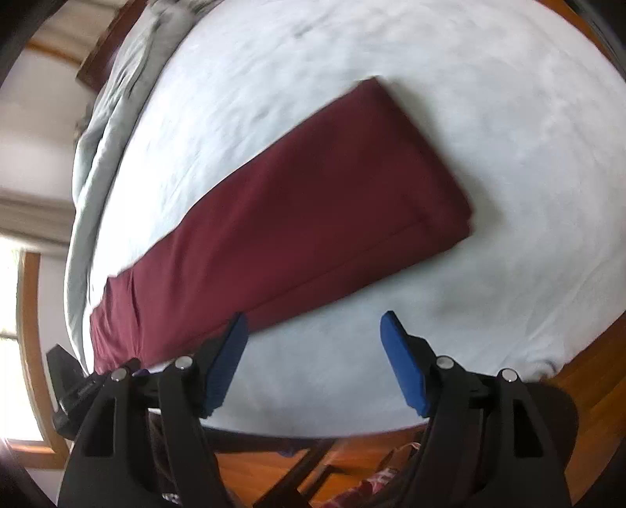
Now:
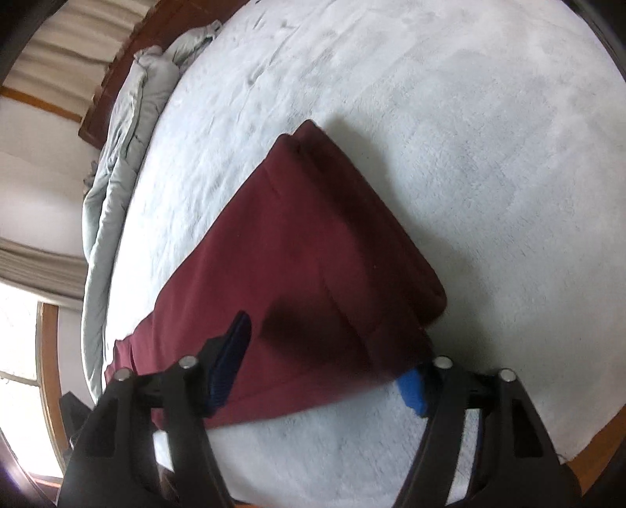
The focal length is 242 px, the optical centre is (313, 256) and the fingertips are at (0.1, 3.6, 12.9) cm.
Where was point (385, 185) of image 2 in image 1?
[433, 132]
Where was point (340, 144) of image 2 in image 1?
[399, 99]
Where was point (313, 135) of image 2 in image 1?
[383, 88]
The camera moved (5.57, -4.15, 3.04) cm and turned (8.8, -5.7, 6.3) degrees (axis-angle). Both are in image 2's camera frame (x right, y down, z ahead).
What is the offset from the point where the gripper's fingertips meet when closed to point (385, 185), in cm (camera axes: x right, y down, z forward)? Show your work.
Match in image 1: (433, 132)
Lens distortion: too large to triangulate
Estimated depth ≈ 11.6 cm
Right of the camera ≈ 3.6 cm
Down from the camera ≈ -3.6 cm
Offset = (right, down, depth) − fingertips = (3.6, -3.6, 11.6) − (0.1, 3.6, 12.9) = (3.5, -7.2, -1.3) cm
Between the fingers? no
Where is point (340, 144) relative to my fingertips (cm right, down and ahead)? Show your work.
Match in image 1: (399, 99)
Lens distortion: too large to triangulate
Estimated depth ≈ 13.9 cm
Right of the camera ≈ 1.7 cm
Down from the camera ≈ -6.9 cm
Offset = (right, down, depth) − fingertips = (1.7, -6.9, 13.9) − (0.1, 3.6, 12.9) = (1.6, -10.5, 1.0) cm
Between the fingers? no
